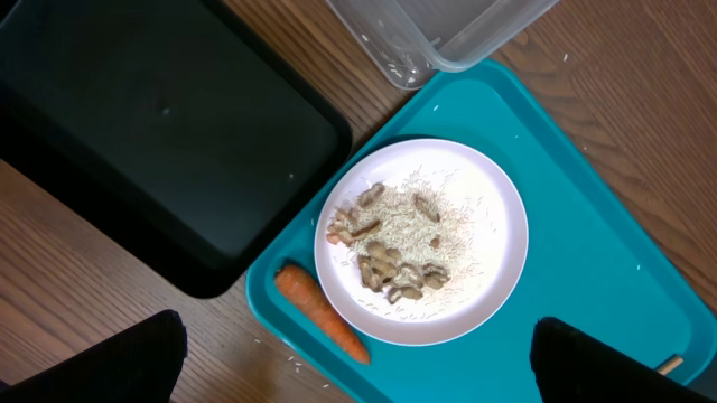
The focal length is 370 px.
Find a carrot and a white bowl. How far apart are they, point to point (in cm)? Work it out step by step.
Carrot: at (297, 286), depth: about 30.7 cm
White bowl: at (478, 188), depth: about 32.1 cm
Gap across the image: about 17.8 cm
Depth gap = 32.1 - 30.7 = 1.4 cm
Total distance = sqrt(gap across the image^2 + depth gap^2) = sqrt(17.8^2 + 1.4^2) = 17.9 cm
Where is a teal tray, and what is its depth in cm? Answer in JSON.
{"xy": [601, 281], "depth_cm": 35.6}
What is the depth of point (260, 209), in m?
0.314
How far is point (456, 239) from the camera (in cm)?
32.5
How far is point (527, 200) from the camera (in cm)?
33.2
